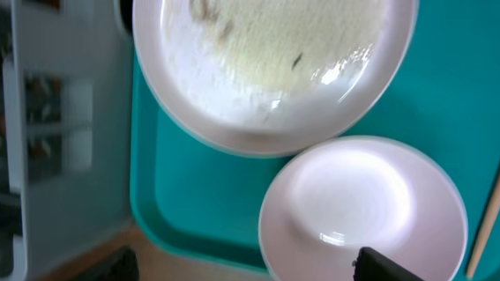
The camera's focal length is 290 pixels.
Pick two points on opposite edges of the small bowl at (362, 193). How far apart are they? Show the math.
Actual span ~ 12.1 cm
Edges: (263, 253), (457, 193)
Apparent span = sqrt((457 - 263)**2 + (253 - 193)**2) = 203 px
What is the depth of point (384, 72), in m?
0.182
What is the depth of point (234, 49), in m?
0.210
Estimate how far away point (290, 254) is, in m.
0.207
